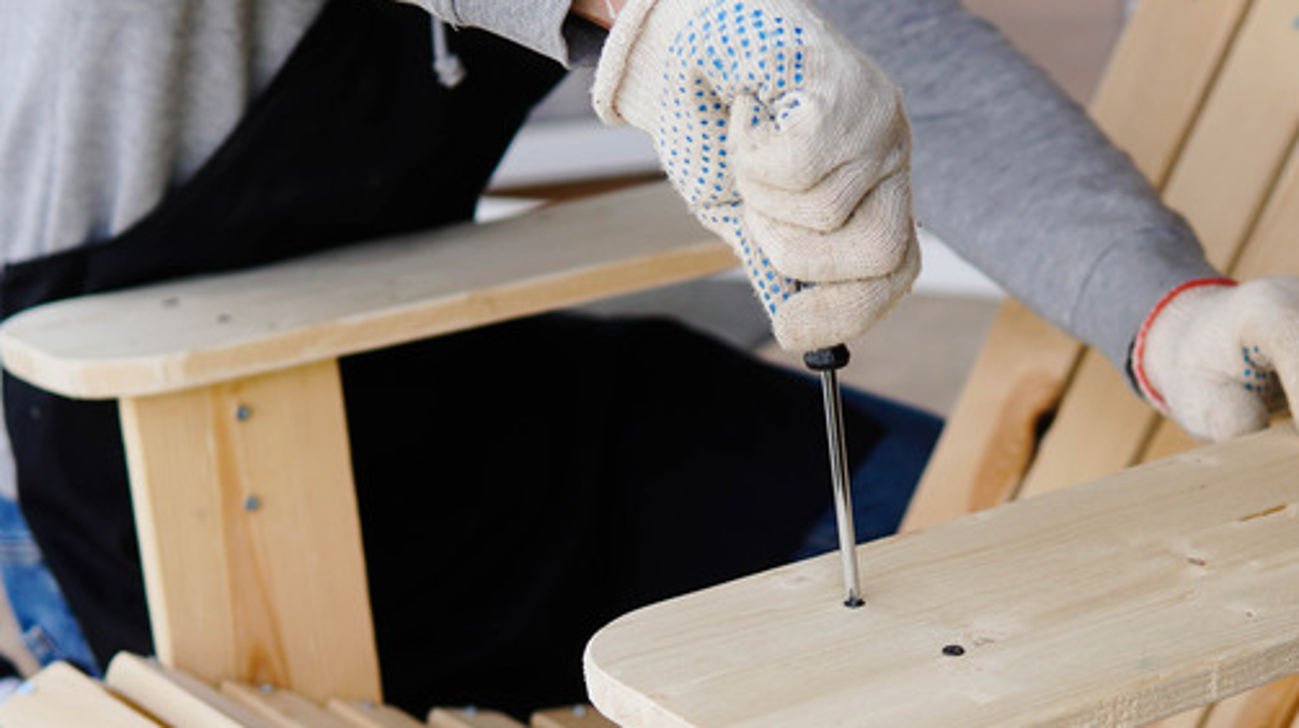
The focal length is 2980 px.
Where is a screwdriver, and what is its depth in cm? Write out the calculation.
Position in the image: (840, 465)
Opposite edges: (827, 347), (853, 605)
Apparent span = √((853 − 827)² + (605 − 347)²) = 259 px
True span ≈ 9.5 cm
Distance = focal length × true span ÷ apparent span = 2980 × 9.5 ÷ 259 = 109.3 cm
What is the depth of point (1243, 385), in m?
1.270
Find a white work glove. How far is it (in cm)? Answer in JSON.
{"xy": [770, 130], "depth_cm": 106.2}
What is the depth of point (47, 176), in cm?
146.0
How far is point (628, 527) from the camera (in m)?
1.628
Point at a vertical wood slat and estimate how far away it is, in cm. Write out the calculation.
Position in the image: (254, 533)
Opposite edges: (215, 388), (298, 690)
Apparent span = √((298 − 215)² + (690 − 388)²) = 313 px
True span ≈ 14.9 cm
Distance = focal length × true span ÷ apparent span = 2980 × 14.9 ÷ 313 = 141.9 cm
